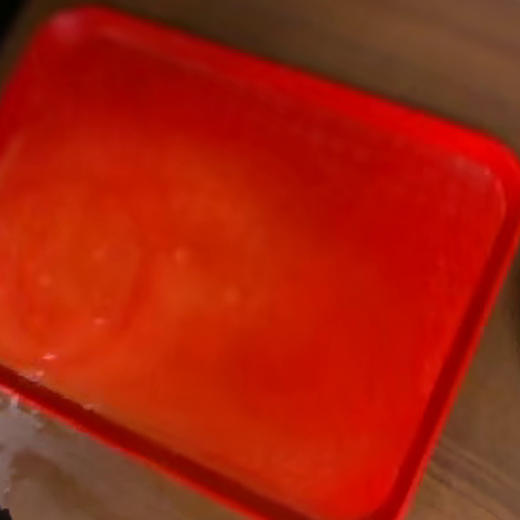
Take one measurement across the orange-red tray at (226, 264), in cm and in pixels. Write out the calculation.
Actual span: about 30.8 cm
Edges: (128, 451), (311, 76)
Span in the image = sqrt((311 - 128)^2 + (451 - 76)^2) = 417 px
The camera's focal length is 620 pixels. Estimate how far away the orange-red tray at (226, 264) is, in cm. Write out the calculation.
Distance = focal length * actual span / span in the image = 620 * 30.8 / 417 = 45.8 cm
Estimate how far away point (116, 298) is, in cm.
46.3
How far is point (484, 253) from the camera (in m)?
0.43
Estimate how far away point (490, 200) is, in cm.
43.5
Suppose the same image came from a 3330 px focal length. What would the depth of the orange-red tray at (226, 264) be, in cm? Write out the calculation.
Distance = focal length * actual span / span in the image = 3330 * 30.8 / 417 = 246.0 cm
